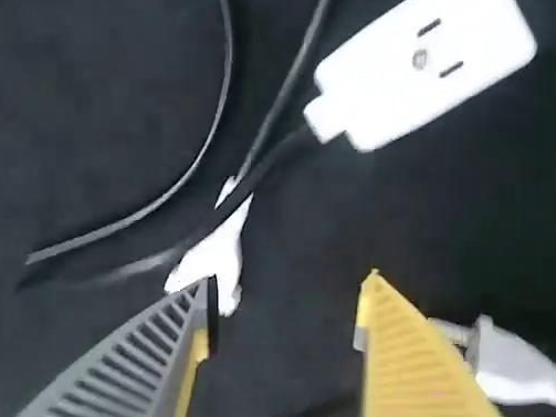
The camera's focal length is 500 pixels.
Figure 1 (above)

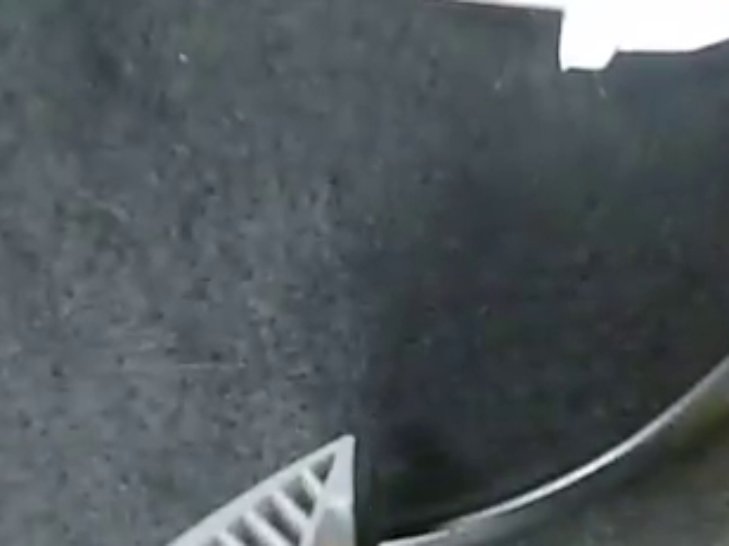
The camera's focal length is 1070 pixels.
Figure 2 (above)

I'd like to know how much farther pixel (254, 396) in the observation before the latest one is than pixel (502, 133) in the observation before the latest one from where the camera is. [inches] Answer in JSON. {"estimate_in": 1}
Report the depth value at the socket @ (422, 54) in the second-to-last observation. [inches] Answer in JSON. {"estimate_in": 5}
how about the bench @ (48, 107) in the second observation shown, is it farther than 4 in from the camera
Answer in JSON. {"estimate": true}
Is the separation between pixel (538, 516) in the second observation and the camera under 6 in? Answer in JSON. {"estimate": true}
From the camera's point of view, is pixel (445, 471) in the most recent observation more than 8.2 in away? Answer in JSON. {"estimate": false}
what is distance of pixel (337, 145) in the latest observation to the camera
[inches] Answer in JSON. {"estimate_in": 5}
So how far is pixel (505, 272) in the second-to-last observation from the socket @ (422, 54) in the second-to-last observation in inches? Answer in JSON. {"estimate_in": 3}
